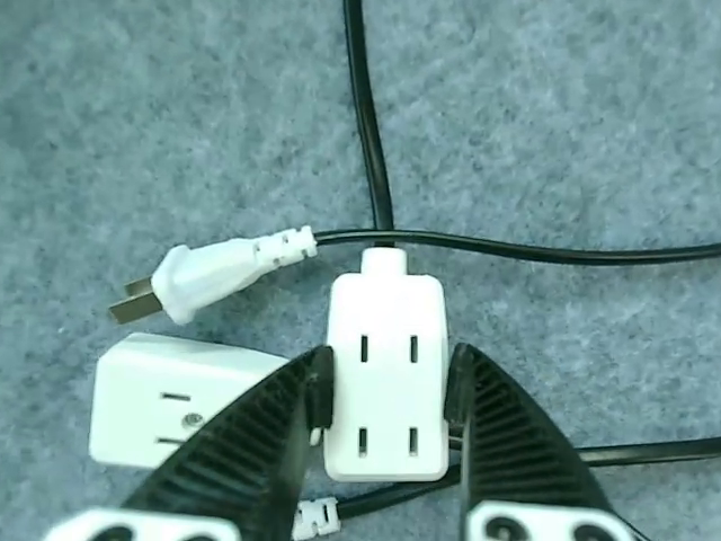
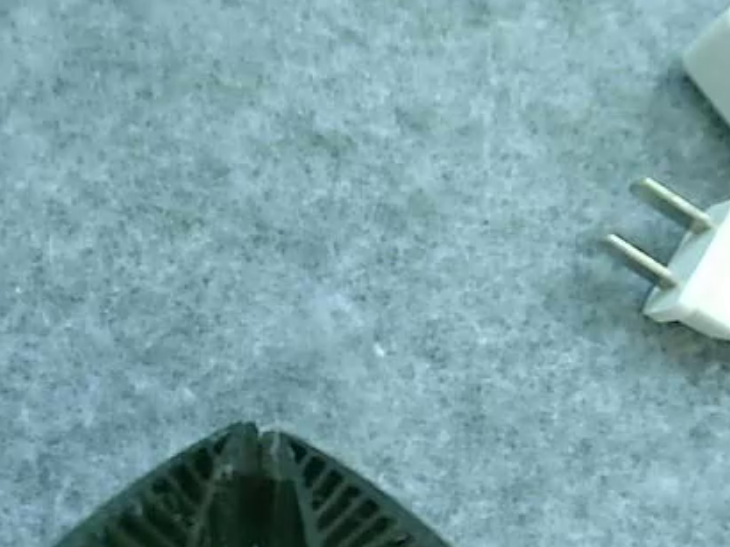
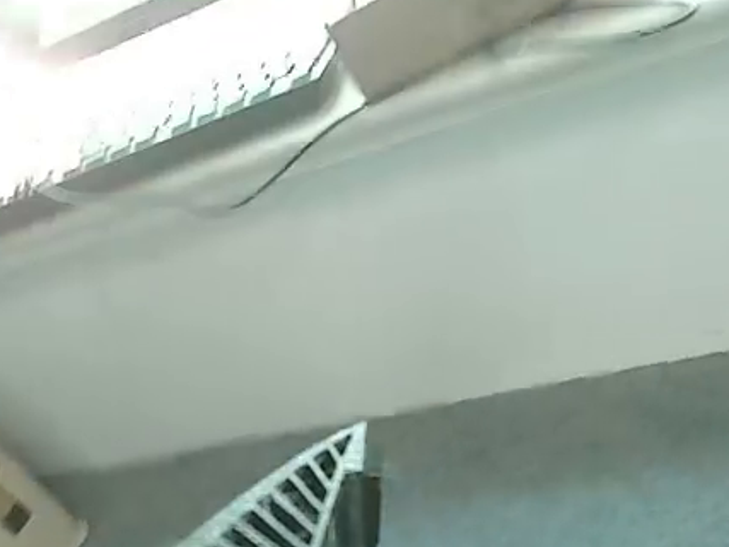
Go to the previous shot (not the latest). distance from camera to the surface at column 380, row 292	15.0 cm.
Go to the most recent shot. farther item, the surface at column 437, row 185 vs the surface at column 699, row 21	The surface at column 437, row 185.
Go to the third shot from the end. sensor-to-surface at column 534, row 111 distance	13.7 cm.
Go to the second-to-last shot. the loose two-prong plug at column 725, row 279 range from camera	14.4 cm.
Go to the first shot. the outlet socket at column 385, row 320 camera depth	12.2 cm.
